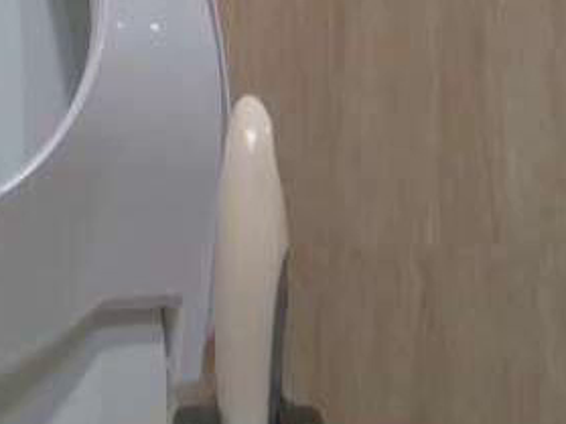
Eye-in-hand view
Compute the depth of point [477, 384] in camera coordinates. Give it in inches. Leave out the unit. 24.7
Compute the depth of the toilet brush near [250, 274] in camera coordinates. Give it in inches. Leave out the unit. 7.2
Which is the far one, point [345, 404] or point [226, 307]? point [345, 404]
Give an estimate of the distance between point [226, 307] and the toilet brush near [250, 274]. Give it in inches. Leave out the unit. 0.4
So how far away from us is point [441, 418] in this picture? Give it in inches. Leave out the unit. 25.5
